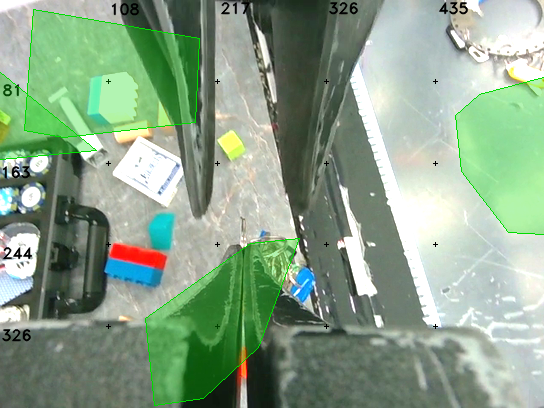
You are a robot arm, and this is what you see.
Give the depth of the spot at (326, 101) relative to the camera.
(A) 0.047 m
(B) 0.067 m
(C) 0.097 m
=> C
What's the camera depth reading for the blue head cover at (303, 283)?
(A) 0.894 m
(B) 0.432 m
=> B
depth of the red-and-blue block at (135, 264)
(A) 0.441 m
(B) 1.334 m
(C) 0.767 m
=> A
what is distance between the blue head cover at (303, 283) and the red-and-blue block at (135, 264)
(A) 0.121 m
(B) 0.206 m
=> B
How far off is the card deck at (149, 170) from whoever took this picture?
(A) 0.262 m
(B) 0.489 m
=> B
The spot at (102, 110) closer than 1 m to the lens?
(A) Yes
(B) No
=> A
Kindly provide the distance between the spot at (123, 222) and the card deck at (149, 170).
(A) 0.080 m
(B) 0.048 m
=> A
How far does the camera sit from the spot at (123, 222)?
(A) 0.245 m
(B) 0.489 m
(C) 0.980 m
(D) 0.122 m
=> B
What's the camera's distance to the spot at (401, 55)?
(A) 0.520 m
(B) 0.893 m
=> A
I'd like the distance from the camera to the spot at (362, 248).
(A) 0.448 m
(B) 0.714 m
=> A
